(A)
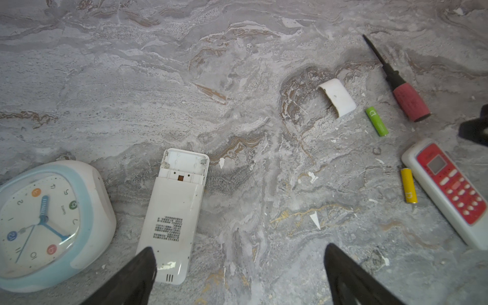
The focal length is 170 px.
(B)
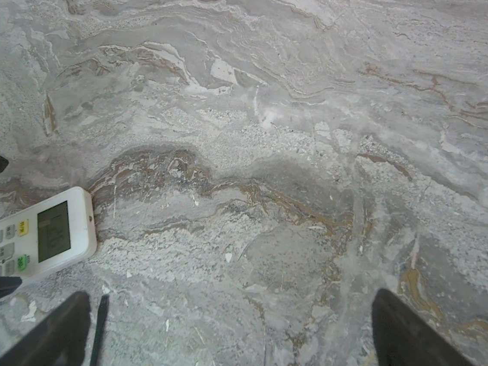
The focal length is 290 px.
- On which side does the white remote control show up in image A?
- Right.
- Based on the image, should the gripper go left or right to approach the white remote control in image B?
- Left.
